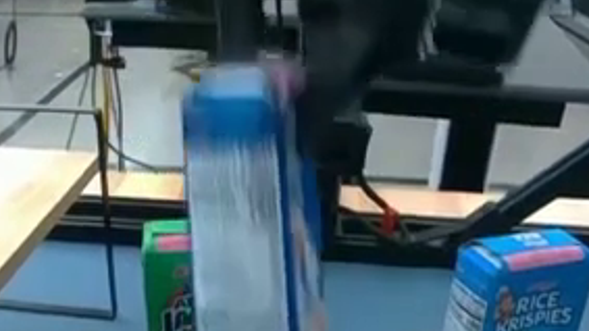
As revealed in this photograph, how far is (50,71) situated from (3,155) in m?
3.879

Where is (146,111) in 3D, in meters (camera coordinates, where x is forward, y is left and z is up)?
(3.542, 0.785, 0.285)

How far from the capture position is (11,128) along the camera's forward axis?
3.339 m

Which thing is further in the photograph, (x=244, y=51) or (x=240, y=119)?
(x=244, y=51)

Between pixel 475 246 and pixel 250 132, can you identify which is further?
pixel 475 246

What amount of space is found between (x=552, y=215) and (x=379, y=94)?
35.0cm

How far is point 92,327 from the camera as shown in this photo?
529 millimetres

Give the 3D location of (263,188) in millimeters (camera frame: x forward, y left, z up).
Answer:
(239, 12, -8)

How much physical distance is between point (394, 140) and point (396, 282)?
2642 millimetres

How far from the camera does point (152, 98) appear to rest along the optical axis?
3.727m

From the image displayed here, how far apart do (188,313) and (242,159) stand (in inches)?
8.74

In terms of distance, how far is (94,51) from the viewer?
113.7 centimetres

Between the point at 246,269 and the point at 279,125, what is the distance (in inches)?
2.08

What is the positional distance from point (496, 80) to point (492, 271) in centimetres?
65.5

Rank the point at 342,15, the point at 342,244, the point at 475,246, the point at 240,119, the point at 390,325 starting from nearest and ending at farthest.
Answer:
the point at 240,119, the point at 342,15, the point at 475,246, the point at 390,325, the point at 342,244

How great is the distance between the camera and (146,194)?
2.444 ft

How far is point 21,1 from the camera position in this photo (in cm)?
512.3

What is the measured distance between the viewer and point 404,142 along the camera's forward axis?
3.221 metres

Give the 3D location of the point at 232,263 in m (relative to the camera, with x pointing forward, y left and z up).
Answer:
(0.243, 0.023, -0.036)

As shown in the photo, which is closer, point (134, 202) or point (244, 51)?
point (244, 51)

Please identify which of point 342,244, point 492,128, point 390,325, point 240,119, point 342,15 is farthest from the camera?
point 492,128

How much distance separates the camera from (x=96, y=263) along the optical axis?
62.4 cm

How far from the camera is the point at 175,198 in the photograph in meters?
0.742
